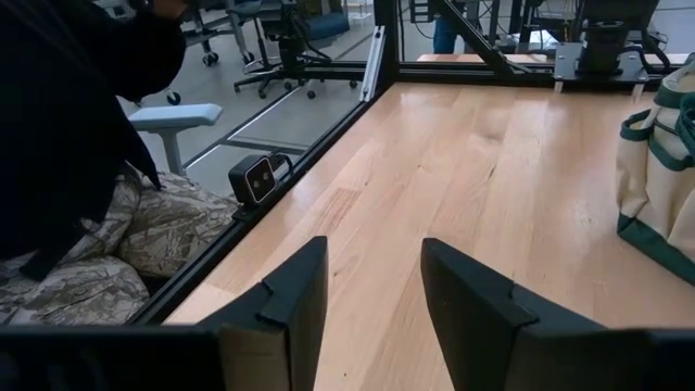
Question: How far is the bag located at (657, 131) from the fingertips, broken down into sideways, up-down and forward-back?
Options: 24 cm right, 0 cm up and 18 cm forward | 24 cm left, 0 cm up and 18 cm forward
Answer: 24 cm right, 0 cm up and 18 cm forward

